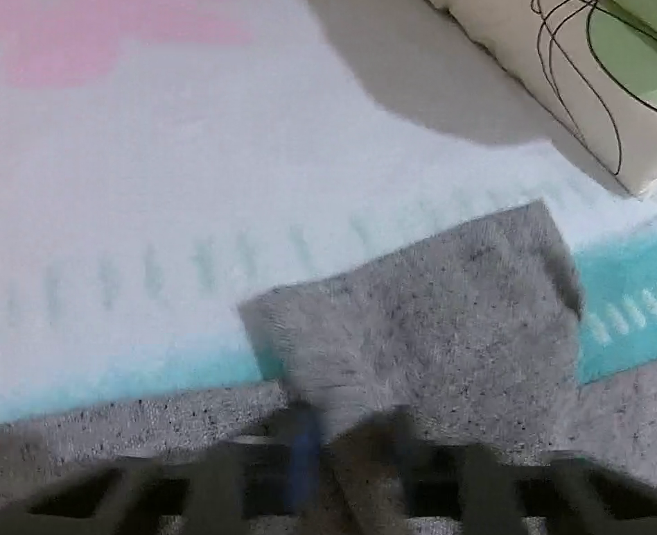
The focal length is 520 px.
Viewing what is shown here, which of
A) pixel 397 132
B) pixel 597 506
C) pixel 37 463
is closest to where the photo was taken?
pixel 597 506

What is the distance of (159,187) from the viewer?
9.27 inches

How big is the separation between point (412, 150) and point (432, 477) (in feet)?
0.702

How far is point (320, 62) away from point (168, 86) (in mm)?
97

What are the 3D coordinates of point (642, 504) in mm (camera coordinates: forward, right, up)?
(67, 52, -38)

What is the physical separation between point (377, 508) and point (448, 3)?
0.363 meters

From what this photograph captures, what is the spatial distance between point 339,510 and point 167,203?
0.157m

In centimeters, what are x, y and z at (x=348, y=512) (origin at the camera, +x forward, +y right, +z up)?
(13.8, 0.5, -7.0)

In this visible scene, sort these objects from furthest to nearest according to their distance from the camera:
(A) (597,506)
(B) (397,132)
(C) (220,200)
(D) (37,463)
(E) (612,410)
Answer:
(B) (397,132)
(C) (220,200)
(E) (612,410)
(D) (37,463)
(A) (597,506)

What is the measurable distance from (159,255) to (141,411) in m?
0.080

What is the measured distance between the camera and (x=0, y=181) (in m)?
0.225

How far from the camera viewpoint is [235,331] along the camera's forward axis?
0.199 metres

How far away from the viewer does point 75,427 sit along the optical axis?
0.146 meters

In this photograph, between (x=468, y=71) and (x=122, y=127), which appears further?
(x=468, y=71)

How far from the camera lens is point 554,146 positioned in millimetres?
307

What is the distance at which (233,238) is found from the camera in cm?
22.5

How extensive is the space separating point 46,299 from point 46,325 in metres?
0.013

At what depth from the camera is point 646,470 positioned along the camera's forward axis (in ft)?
0.554

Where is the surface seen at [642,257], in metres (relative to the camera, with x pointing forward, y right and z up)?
(0.263, 0.182, 0.009)

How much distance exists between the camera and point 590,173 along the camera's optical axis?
0.297m

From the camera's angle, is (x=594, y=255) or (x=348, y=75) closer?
(x=594, y=255)

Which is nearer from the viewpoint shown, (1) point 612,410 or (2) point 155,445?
(2) point 155,445

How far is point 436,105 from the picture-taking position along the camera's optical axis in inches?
12.06
